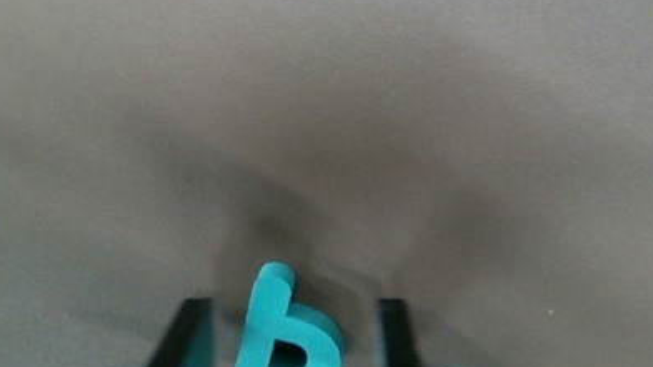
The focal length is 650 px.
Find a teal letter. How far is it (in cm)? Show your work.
Position in the image: (289, 357)
Opposite edges: (245, 322), (342, 344)
Span in pixels = sqrt((342 - 245)^2 + (344 - 322)^2) = 99 px
Physical span: about 2.4 cm
Distance from the camera = focal length * physical span / span in pixels = 650 * 2.4 / 99 = 15.8 cm
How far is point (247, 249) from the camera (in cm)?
15.8
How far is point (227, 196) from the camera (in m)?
0.155
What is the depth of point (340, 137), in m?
0.151
